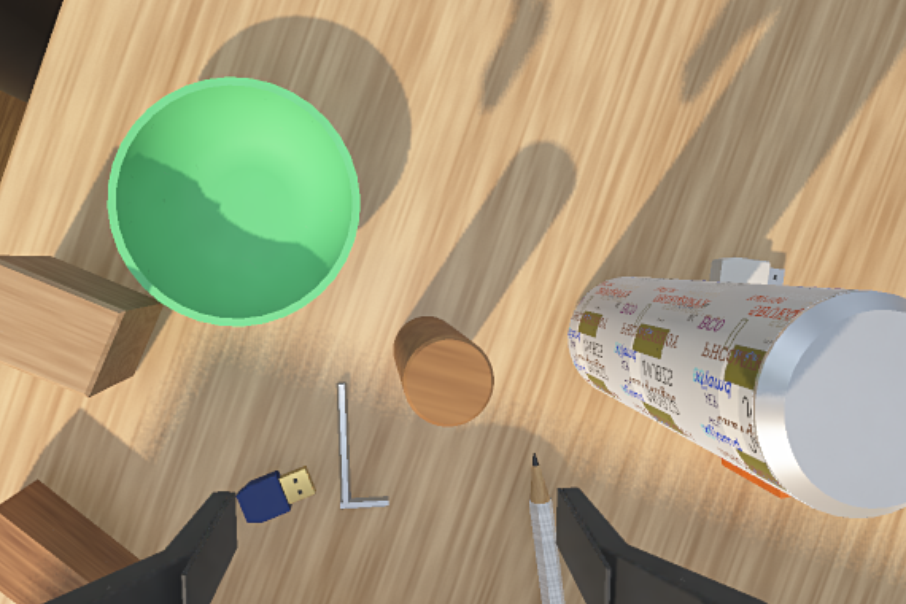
Euclidean distance to the USB stick located at column 274, row 495 from fingertips: 5 inches
TCP delta to the cylinder located at column 442, row 372: right: 1 inch; up: 1 inch; forward: 2 inches
the pencil located at column 549, row 566 from gripper fingertips: 6 inches
Cam view up-or-down from the gripper axis for the can located at column 766, row 380: up
